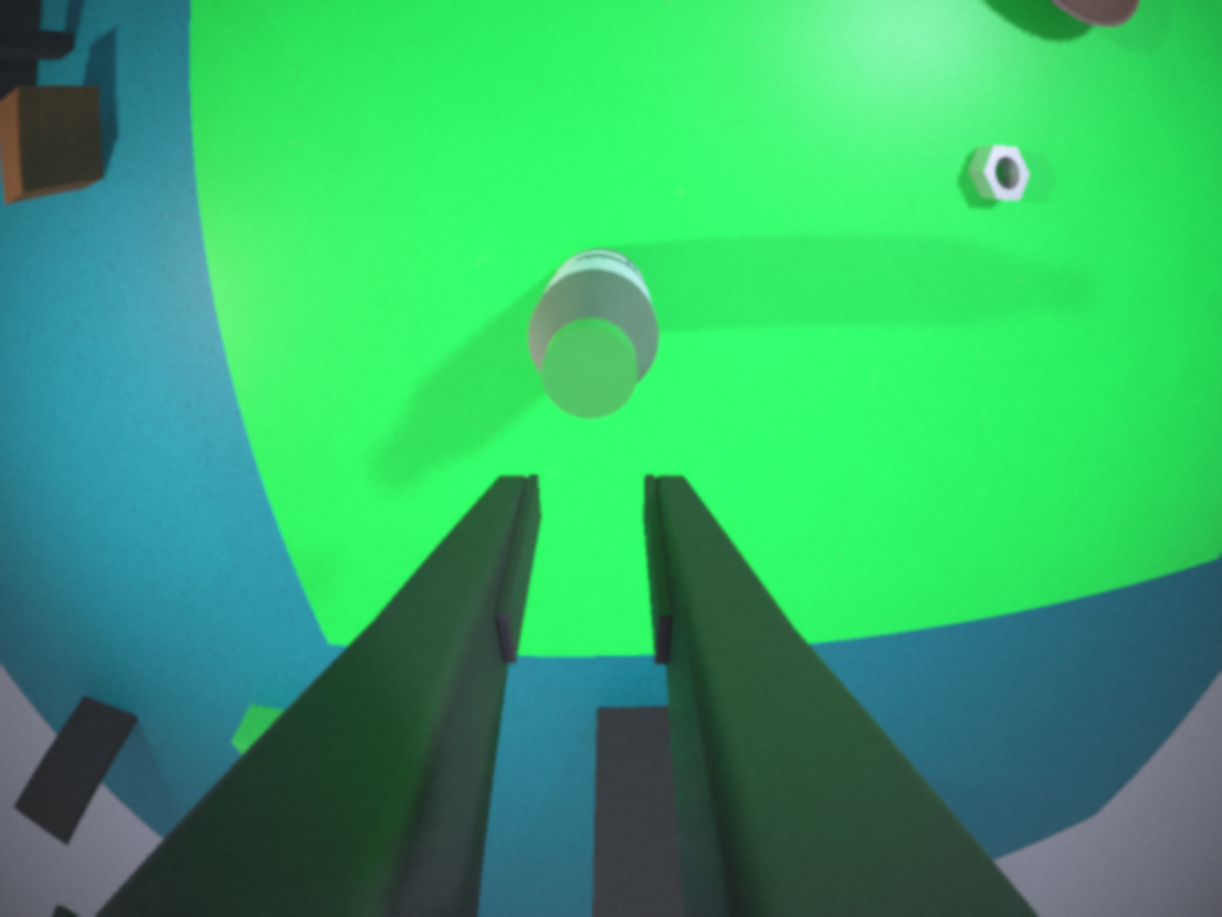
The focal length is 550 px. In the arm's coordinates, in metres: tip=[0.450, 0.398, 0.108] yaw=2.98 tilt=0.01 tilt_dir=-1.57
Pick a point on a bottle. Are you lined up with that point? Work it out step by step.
Bottle: at (594, 348)
Spot straight below the gripper: (599, 377)
Error right in the picture ≈ -0.001 m
Error up in the picture ≈ 0.009 m
Picture right, in the arm's axes = (cos(yaw), sin(yaw)) = (cos(2.98), sin(2.98)) = (-0.987, 0.161)
Picture up, in the arm's axes = (-sin(yaw), cos(yaw)) = (-0.161, -0.987)
Move = error right × picture right + error up × picture up = -0.001 × (-0.987, 0.161) + 0.009 × (-0.161, -0.987) = (0.000, -0.009) m
New position = tip + move = (0.450, 0.398) + (0.000, -0.009) = (0.450, 0.389) m
Length of the move = √(0.000² + (-0.009)²) = 0.009 m
Lined up (within 0.02 m)? 0.009 < 0.02, so yes
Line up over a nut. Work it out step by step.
Nut: at (1009, 172)
Spot straight below the gripper: (599, 377)
Error right in the picture ≈ 0.243 m
Error up in the picture ≈ 0.098 m
Picture right, in the arm's axes = (cos(yaw), sin(yaw)) = (cos(2.98), sin(2.98)) = (-0.987, 0.161)
Picture up, in the arm's axes = (-sin(yaw), cos(yaw)) = (-0.161, -0.987)
Move = error right × picture right + error up × picture up = 0.243 × (-0.987, 0.161) + 0.098 × (-0.161, -0.987) = (-0.256, -0.058) m
New position = tip + move = (0.450, 0.398) + (-0.256, -0.058) = (0.194, 0.340) m
Length of the move = √((-0.256)² + (-0.058)²) = 0.262 m
Already lined up (within 0.02 m)? 0.262 ≥ 0.02, so no
